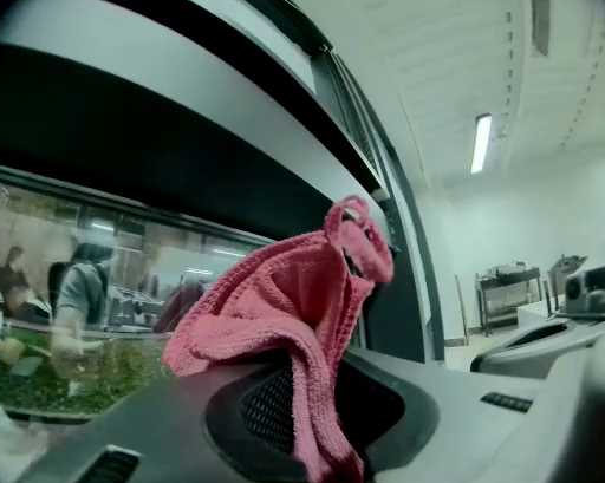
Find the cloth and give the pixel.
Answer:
(288,305)

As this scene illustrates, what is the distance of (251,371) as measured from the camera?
64 mm

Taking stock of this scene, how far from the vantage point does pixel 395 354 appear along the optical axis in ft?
0.742

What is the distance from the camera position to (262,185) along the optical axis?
101 mm

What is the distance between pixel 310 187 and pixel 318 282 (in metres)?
0.058

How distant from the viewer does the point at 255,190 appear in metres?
0.104

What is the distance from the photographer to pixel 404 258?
10.11 inches

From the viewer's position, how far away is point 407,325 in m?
0.228

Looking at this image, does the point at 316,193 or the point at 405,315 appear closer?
the point at 316,193

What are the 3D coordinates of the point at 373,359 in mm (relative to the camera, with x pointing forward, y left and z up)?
(74, -36, -59)

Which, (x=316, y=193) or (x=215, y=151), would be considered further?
(x=316, y=193)

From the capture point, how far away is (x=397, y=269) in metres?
0.261

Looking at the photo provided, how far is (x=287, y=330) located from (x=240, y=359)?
27 millimetres

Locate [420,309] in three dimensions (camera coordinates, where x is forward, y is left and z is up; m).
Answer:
(0.223, -0.176, -0.101)

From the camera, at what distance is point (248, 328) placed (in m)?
0.071

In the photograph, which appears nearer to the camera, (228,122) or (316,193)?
(228,122)

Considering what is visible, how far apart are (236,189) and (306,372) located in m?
0.104

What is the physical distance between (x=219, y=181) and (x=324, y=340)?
3.93 inches
